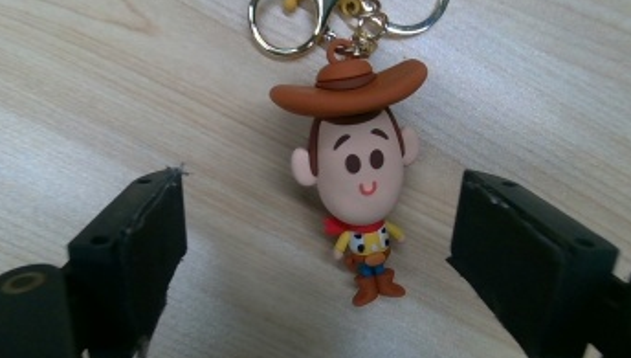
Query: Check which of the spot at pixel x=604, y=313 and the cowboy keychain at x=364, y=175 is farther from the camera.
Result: the cowboy keychain at x=364, y=175
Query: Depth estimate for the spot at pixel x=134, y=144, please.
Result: 12 centimeters
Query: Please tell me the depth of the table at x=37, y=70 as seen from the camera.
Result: 12 centimeters
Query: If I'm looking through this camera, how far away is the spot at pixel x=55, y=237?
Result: 12 centimeters
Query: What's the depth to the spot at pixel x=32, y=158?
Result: 12 centimeters
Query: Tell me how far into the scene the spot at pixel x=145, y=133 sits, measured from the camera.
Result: 12 centimeters
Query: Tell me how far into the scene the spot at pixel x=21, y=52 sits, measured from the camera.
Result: 12 centimeters
